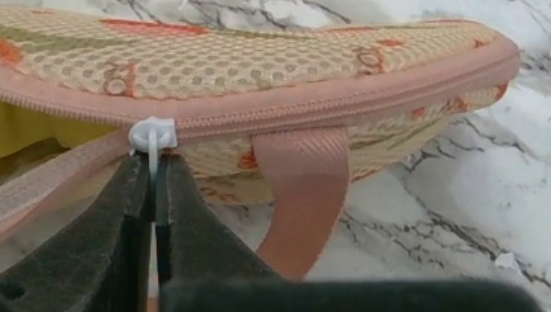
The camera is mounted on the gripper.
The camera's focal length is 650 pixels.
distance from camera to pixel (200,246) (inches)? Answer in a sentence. Pixel (200,246) sits about 3.6 in away.
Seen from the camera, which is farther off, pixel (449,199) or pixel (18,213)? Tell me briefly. Pixel (449,199), I'd say.
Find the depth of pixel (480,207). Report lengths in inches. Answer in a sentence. That's 11.5 in.
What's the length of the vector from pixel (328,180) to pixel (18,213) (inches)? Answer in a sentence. It comes to 2.8 in.
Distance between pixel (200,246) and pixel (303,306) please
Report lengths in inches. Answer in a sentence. They're about 2.3 in apart.
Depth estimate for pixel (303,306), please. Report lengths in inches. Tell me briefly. 1.4 in or so.
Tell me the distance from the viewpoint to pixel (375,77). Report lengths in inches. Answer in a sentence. It's about 5.8 in away.
